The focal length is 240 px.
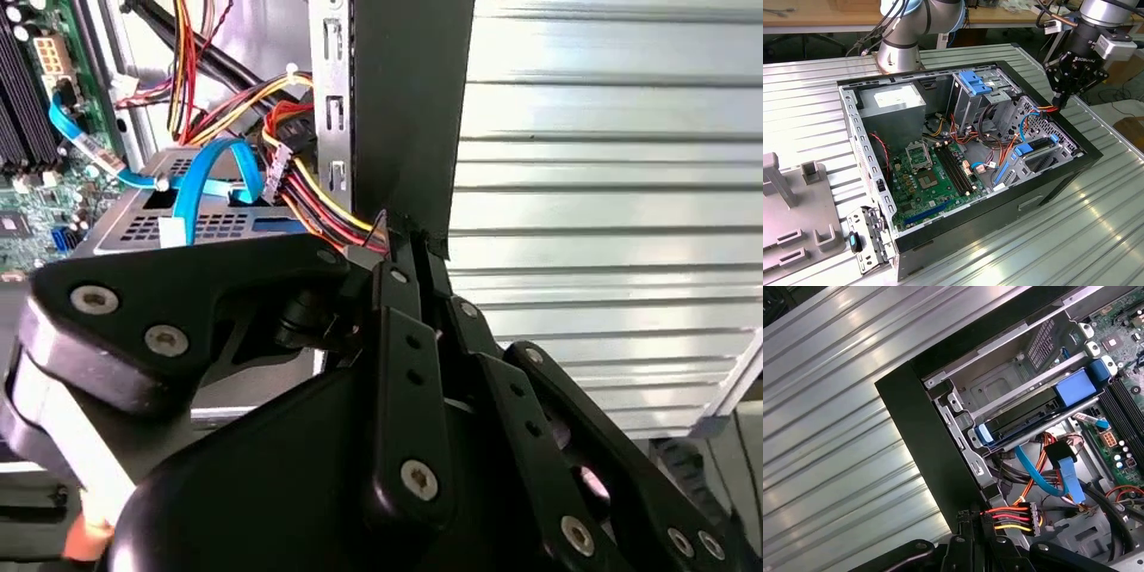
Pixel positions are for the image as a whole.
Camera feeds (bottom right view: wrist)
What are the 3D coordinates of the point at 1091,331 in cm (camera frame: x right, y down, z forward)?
(11.2, -8.1, 18.8)

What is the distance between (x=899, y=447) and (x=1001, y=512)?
236mm

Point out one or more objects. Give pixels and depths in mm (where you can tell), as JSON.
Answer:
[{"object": "motherboard", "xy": [1125, 405], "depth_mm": 310}, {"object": "power connector", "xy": [1020, 518], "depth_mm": 174}, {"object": "blue data cable", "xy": [1038, 476]}, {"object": "disk", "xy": [1025, 415], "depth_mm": 199}]

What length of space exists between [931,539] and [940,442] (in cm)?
23.2

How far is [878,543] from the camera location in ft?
1.214

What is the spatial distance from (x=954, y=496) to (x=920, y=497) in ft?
0.636

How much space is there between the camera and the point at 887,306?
38.2cm

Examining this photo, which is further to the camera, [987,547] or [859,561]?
[859,561]

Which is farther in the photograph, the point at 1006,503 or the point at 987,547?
the point at 1006,503

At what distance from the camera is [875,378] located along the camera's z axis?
1.255 ft

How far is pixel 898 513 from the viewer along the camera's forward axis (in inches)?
14.52

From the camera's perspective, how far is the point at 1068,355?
0.743ft

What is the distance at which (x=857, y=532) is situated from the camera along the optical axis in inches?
14.78

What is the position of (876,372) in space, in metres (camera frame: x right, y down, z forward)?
(-0.124, -0.096, 0.382)

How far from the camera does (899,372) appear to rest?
0.194m

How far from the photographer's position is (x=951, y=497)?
18.6 centimetres

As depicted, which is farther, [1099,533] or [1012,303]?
[1099,533]

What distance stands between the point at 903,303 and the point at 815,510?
36.7 centimetres
